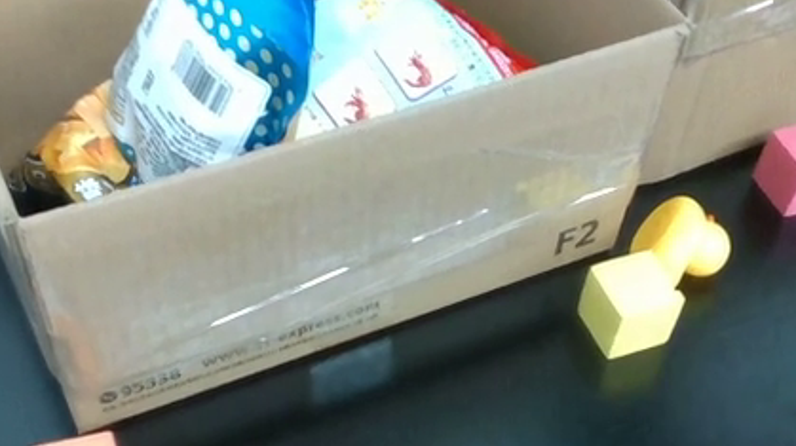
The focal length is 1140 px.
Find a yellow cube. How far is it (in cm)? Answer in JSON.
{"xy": [631, 302], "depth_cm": 59.1}
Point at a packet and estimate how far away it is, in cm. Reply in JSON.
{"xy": [399, 46], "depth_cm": 56.9}
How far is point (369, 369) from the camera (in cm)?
59.3
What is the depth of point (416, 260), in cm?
56.7
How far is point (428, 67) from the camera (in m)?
0.567
